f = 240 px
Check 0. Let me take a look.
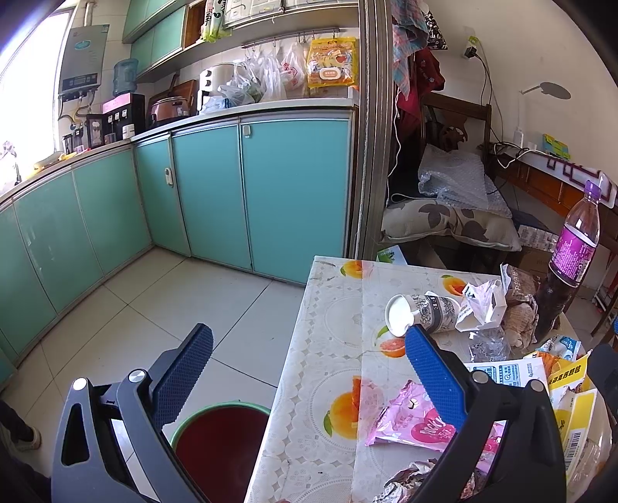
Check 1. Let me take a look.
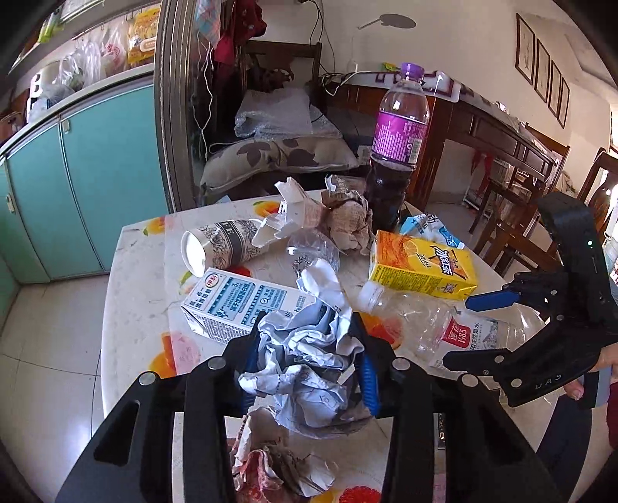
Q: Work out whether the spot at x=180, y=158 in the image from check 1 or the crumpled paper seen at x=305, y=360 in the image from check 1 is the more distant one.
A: The spot at x=180, y=158 in the image from check 1.
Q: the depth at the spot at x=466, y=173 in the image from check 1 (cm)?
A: Approximately 157.8 cm.
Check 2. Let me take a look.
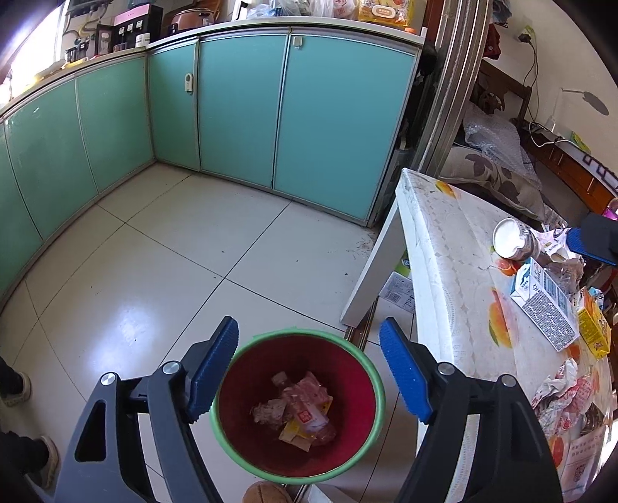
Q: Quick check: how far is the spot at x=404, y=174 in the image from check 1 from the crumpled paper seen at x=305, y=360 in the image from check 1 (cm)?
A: Approximately 26.4 cm.
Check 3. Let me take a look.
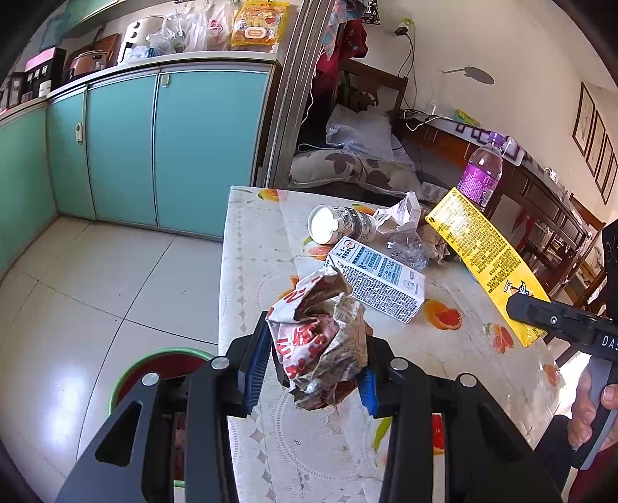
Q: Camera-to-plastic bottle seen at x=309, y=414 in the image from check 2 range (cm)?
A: Approximately 38.3 cm.
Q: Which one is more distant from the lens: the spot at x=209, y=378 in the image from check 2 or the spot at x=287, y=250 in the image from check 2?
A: The spot at x=287, y=250 in the image from check 2.
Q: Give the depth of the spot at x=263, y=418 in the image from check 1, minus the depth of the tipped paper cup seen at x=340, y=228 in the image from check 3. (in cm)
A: -18.6 cm.
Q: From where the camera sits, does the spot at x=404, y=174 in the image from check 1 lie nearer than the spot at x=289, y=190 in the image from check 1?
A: No.
